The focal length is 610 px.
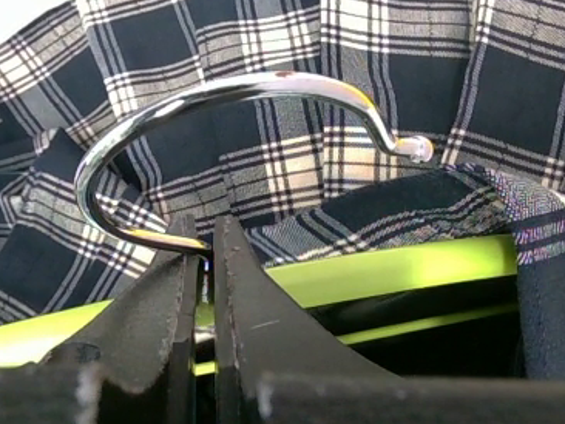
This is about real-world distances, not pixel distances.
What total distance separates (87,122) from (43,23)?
9.9 cm

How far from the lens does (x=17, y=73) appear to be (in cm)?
47.6

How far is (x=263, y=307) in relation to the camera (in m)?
0.09

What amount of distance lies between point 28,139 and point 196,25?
163 millimetres

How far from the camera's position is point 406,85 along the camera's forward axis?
39.8 centimetres

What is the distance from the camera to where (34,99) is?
470mm

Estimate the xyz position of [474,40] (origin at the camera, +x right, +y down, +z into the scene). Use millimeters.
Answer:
(118, -108, 398)

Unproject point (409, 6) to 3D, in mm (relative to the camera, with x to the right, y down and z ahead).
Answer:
(81, -135, 409)

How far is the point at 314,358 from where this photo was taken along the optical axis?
74 mm

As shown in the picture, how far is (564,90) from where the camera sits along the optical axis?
37.0 centimetres

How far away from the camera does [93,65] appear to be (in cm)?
46.3

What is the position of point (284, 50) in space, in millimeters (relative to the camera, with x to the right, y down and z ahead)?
(0, -115, 429)

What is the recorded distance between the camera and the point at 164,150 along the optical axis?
37.3 cm

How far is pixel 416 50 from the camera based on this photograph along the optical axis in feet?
1.32
